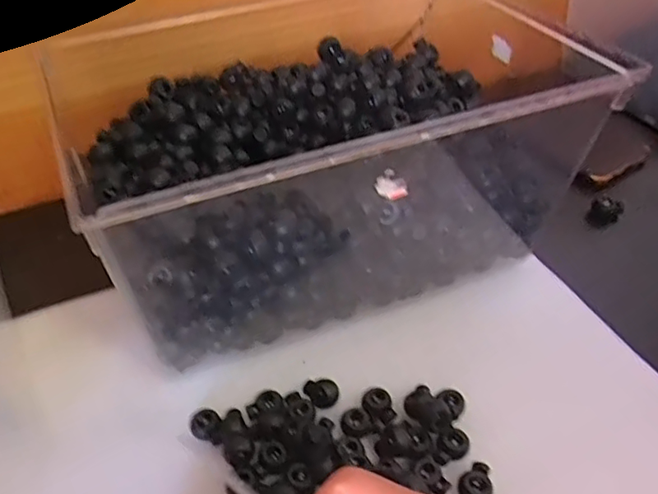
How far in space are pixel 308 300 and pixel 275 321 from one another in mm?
26

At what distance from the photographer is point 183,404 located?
37.0 centimetres

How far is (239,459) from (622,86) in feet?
1.068

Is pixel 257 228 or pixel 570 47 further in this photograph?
pixel 570 47

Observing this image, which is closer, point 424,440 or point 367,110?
point 424,440

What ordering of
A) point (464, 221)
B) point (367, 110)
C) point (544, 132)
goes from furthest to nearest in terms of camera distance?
1. point (544, 132)
2. point (367, 110)
3. point (464, 221)

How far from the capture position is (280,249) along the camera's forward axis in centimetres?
32.3

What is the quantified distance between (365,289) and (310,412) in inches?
3.81

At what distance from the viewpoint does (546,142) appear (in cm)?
57.3

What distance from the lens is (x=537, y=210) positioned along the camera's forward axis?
427 mm

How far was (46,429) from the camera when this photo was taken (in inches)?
13.32

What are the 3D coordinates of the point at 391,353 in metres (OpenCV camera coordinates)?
(0.053, 0.093, 0.488)

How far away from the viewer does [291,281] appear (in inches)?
13.92

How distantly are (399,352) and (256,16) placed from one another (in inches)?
15.42

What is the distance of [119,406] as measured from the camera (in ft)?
1.184

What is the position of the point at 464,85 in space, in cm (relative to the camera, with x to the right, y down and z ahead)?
(11.0, -13.2, 48.6)

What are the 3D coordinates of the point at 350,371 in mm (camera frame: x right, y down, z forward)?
(19, 112, 496)

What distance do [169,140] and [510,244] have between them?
0.273 m

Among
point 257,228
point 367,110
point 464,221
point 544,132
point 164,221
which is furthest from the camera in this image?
point 544,132

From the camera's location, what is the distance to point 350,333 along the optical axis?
49.7 centimetres

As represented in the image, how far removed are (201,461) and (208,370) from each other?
6.4 centimetres

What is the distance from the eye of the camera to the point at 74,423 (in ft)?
1.138

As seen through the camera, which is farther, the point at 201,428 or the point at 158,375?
the point at 158,375
